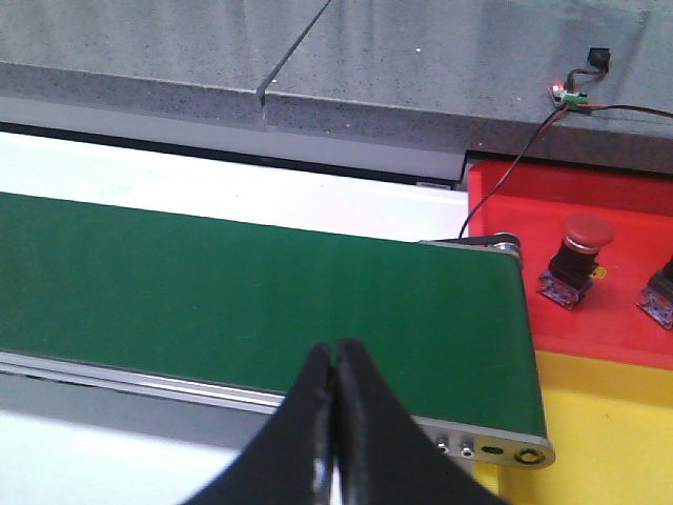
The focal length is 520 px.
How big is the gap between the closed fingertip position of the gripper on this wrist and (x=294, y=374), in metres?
0.201

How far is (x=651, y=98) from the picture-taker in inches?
21.87

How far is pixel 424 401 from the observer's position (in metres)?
0.297

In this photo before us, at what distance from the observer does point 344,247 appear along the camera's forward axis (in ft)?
1.295

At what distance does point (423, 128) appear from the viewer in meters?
0.533

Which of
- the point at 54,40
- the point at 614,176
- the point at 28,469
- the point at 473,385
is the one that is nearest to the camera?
the point at 473,385

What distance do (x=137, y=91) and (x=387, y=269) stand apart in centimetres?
37.0

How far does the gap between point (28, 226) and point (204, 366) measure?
0.208 m

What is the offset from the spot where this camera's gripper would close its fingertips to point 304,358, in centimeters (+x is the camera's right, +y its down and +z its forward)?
(-2.1, 4.1, 20.2)

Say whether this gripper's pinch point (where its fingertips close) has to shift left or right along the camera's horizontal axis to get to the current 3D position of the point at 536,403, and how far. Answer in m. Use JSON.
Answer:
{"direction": "right", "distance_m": 0.113}

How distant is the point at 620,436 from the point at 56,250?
423 mm

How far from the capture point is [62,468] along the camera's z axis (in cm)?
33.5

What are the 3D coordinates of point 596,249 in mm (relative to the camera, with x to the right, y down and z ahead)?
(204, 7, 404)

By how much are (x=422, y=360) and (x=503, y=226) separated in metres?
0.257

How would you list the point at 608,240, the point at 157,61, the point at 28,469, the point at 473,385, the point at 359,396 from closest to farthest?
the point at 359,396, the point at 473,385, the point at 28,469, the point at 608,240, the point at 157,61

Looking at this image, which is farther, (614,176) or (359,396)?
(614,176)

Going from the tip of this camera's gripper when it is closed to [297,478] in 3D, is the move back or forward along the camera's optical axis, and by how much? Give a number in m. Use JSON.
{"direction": "back", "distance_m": 0.051}

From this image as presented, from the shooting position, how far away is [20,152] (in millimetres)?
628

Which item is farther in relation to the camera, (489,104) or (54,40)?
(54,40)

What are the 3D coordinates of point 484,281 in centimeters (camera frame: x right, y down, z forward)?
(10.8, 2.9, 37.1)

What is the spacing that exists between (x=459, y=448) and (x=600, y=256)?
297mm

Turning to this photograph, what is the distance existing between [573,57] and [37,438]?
26.46 inches

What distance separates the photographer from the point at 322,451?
0.241 ft

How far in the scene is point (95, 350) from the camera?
31.8 cm

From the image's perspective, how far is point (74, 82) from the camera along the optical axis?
58.3 cm

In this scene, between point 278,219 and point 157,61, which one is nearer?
point 278,219

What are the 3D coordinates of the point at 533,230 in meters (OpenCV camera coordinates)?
(0.202, -0.009, 0.526)
